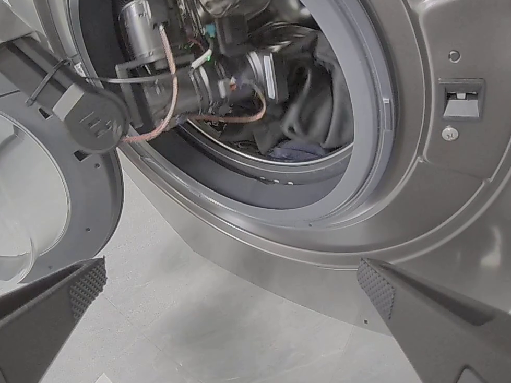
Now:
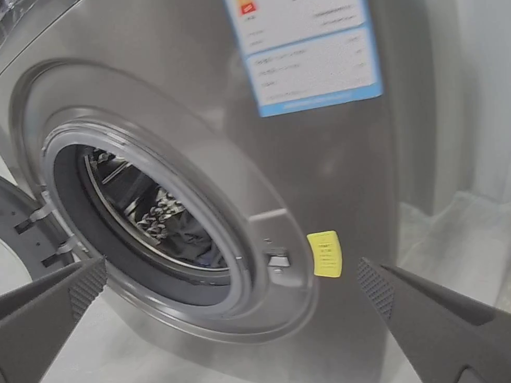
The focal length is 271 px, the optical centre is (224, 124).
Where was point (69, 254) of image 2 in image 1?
[108, 144]
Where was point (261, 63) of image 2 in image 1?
out of view
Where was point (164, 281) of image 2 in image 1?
[227, 178]
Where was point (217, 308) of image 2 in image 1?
[306, 212]
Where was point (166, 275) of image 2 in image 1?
[230, 171]
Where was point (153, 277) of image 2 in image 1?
[213, 173]
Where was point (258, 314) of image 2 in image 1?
[372, 223]
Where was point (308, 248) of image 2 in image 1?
out of view
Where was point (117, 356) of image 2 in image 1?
[166, 269]
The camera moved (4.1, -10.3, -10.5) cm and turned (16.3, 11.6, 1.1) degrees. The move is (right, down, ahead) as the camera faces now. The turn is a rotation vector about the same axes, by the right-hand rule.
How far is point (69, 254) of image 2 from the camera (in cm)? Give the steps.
Same point in image 1: (108, 144)
Lens distortion: too large to triangulate
Estimated depth ≈ 41.7 cm
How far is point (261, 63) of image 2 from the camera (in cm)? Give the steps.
Same point in image 1: out of view, so can't triangulate
Estimated depth ≈ 14.7 cm
